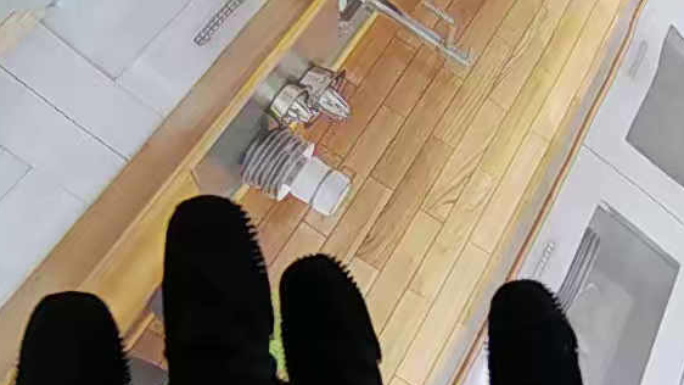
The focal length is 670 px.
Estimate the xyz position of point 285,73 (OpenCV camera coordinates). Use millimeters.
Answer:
(-50, -108, 638)

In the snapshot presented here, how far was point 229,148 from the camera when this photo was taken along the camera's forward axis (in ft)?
1.951

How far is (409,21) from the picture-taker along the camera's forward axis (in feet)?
2.285

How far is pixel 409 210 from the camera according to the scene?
0.618 meters

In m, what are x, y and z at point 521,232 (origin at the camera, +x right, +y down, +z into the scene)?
(0.176, 0.039, 0.639)

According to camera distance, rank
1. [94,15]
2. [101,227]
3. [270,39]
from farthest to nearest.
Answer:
[270,39] → [94,15] → [101,227]

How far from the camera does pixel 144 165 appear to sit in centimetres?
56.7

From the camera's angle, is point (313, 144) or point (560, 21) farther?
point (560, 21)

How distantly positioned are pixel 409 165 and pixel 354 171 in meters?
0.055

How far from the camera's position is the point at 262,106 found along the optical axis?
618mm

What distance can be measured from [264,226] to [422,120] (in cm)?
19.4

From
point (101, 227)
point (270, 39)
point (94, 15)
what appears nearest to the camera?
point (101, 227)

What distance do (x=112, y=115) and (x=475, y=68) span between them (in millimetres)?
356

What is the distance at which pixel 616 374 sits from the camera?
1.979ft

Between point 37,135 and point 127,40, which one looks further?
point 127,40

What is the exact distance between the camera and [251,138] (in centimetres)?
60.3

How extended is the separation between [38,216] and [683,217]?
0.636 metres

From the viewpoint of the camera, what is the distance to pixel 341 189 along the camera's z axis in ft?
1.995

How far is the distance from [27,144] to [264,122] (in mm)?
192

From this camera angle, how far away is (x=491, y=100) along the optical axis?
68.9 centimetres

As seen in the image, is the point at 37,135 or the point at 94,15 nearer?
the point at 37,135

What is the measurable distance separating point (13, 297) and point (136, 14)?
0.262 meters

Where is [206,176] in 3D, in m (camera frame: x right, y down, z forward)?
(-0.113, -0.012, 0.578)
